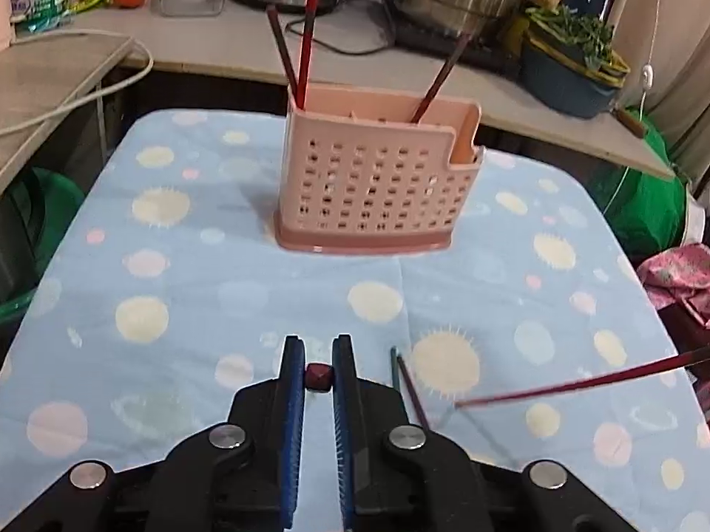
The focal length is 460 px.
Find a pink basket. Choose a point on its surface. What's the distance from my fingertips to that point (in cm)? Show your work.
Where the fingertips would meet: pixel (317, 347), depth ≈ 13.1 cm
Pink basket: pixel (372, 182), depth ≈ 39.6 cm
Forward = object depth - fingertip depth = 39.6 - 13.1 = 26.5 cm
Right of the fingertips ≈ 4.8 cm
Down from the fingertips ≈ -7.6 cm
Straight-line distance = √(forward² + right² + down²) = √(26.5² + 4.8² + (-7.6)²) = 28.0 cm
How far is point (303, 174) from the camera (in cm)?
38.7
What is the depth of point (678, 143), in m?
1.123
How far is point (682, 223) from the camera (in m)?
0.923
